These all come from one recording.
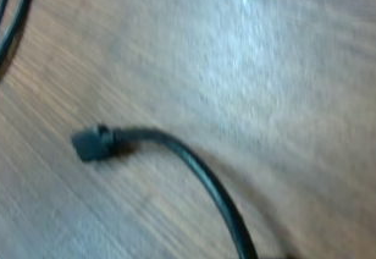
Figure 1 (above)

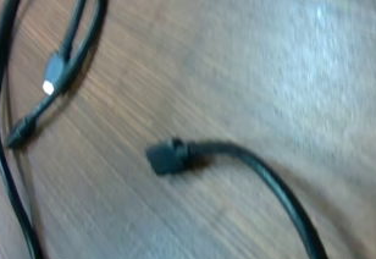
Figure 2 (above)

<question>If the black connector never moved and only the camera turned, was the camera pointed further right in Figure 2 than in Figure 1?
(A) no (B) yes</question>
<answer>(A)</answer>
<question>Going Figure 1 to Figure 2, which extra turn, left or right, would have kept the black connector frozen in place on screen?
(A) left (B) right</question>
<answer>(B)</answer>
